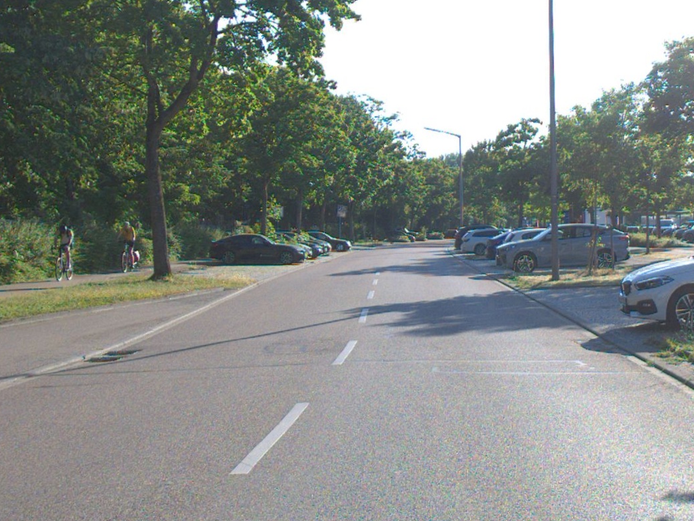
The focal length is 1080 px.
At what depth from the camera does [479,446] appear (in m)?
7.93

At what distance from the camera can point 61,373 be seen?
1416cm

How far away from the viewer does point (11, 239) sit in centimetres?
3638

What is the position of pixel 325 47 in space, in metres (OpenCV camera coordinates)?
(-0.69, -6.60, 34.95)

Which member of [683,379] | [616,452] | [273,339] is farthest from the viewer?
[273,339]

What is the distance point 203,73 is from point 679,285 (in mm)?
21357

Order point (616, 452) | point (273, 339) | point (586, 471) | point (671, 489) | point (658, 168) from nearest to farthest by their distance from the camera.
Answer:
point (671, 489)
point (586, 471)
point (616, 452)
point (273, 339)
point (658, 168)

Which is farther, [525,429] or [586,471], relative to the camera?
[525,429]

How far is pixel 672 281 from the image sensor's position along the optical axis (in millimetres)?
15669

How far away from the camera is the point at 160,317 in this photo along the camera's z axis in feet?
73.1

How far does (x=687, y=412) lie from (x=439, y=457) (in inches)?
111

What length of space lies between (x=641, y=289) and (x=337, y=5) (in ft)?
56.9

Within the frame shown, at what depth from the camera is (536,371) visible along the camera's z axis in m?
12.2

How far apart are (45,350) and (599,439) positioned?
35.0 ft

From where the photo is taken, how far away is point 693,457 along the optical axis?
7.45 m

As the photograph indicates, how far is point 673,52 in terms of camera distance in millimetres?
34787

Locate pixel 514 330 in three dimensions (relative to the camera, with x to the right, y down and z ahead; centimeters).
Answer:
(270, 108, 1724)

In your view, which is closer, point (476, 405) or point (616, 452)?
point (616, 452)

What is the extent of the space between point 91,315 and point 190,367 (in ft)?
32.1

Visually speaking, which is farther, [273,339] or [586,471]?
[273,339]

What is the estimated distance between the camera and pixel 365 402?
1022cm

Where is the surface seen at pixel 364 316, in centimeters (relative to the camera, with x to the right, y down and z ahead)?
(33, 100, 2042)

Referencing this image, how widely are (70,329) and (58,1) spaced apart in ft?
50.5
